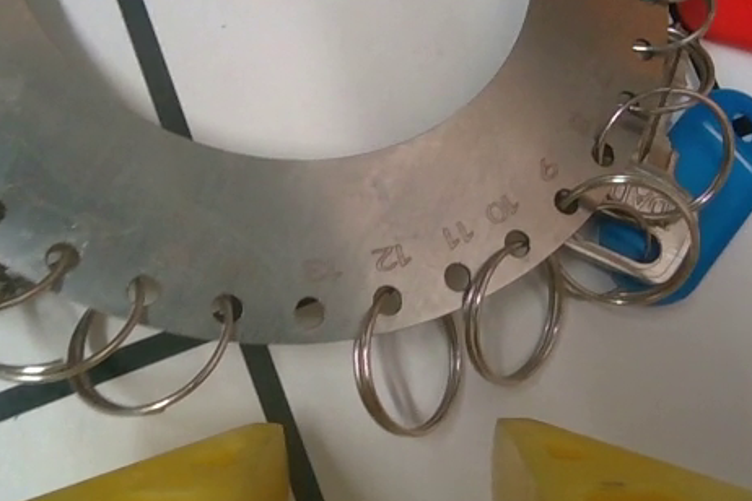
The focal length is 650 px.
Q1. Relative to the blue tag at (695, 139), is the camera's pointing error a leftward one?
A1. yes

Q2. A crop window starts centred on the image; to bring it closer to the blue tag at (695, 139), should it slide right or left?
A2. right

